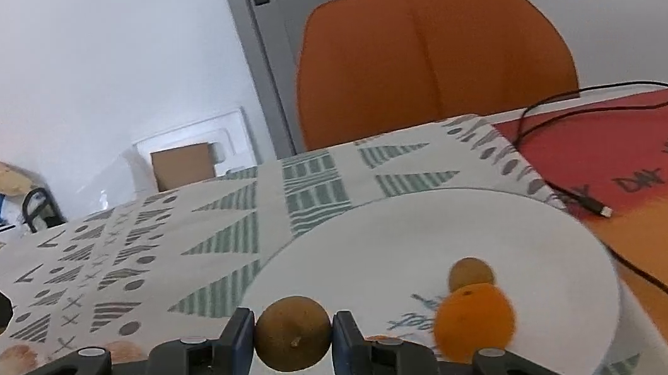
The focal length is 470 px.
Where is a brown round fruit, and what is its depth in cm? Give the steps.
Pixel: (292, 333)
Opposite edges: (293, 296), (293, 372)
Size in pixels = 372 - 296 = 76 px
Physical size ≈ 2.1 cm
Depth = focal length × physical size / size in pixels = 470 × 2.1 / 76 = 13.0 cm
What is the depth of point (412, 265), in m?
0.30
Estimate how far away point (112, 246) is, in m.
0.48
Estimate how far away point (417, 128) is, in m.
0.53
